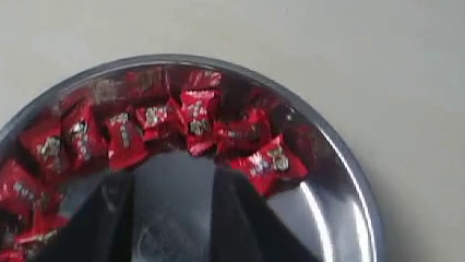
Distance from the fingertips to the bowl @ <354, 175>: 21.4 cm.
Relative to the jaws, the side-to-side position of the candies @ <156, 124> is 1.1 cm left.
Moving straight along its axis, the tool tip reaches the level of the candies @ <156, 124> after 21.6 cm.
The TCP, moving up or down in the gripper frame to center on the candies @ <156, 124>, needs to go 8.9 cm down.
